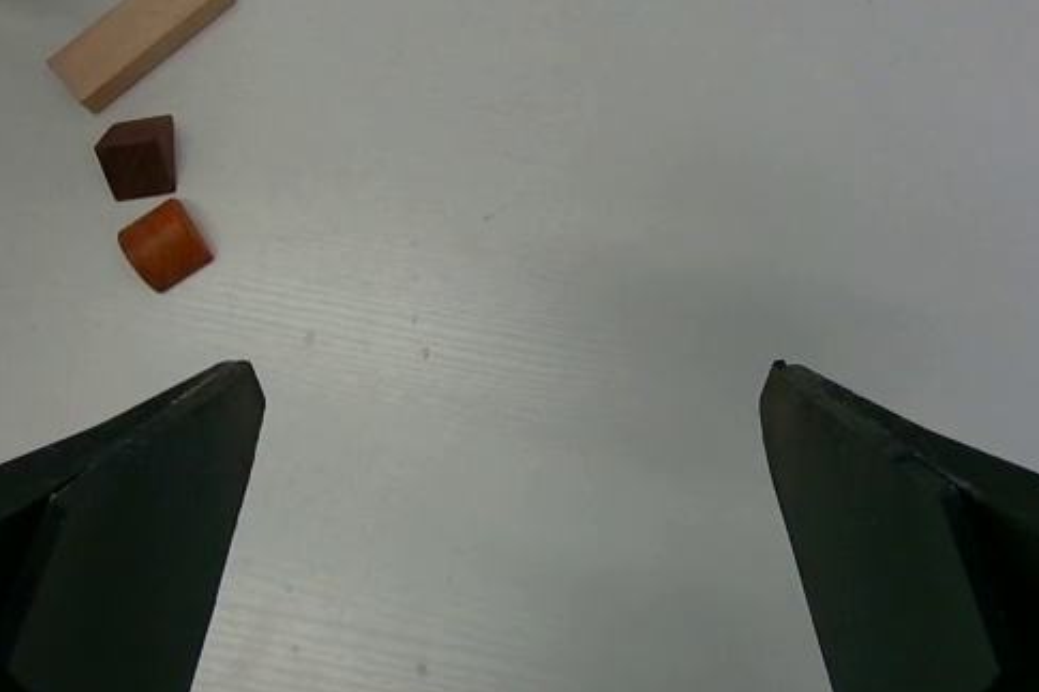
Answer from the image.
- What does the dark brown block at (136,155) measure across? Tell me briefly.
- 1.3 in, roughly.
